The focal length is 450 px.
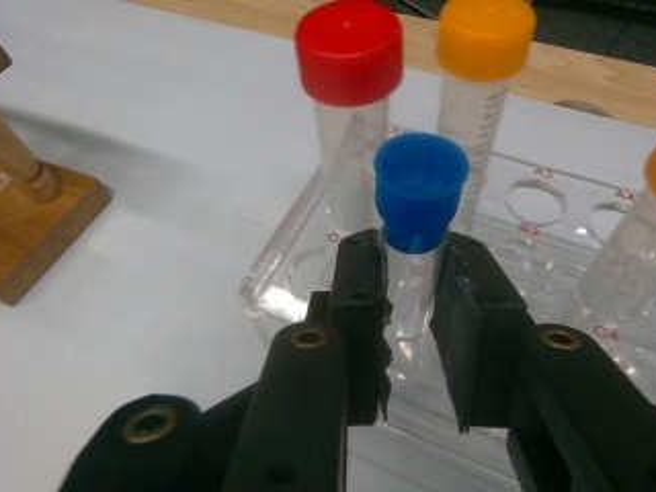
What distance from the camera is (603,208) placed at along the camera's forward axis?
12.4 centimetres

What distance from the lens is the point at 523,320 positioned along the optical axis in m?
0.071

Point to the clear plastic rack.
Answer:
(279, 275)

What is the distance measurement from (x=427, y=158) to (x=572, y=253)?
0.072 metres

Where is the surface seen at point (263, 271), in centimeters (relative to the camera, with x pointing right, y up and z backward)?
(-1.7, -0.7, -12.0)

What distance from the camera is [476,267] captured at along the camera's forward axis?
83 millimetres

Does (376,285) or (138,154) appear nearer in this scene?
(376,285)

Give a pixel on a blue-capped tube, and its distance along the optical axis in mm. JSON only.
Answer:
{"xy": [423, 189], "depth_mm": 67}

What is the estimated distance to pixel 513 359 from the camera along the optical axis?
0.072m

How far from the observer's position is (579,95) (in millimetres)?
287

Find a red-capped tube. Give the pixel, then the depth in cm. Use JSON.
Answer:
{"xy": [351, 50], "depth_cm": 8.0}

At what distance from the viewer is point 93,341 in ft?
0.635

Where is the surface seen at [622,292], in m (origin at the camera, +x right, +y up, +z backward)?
(0.068, -0.011, -0.097)

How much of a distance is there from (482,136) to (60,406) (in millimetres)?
181

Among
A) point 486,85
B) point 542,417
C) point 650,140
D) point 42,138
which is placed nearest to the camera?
point 542,417

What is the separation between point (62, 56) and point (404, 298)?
13.20 inches

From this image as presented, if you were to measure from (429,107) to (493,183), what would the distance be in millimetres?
144

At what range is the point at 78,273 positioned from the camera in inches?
8.43

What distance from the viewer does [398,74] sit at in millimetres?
87
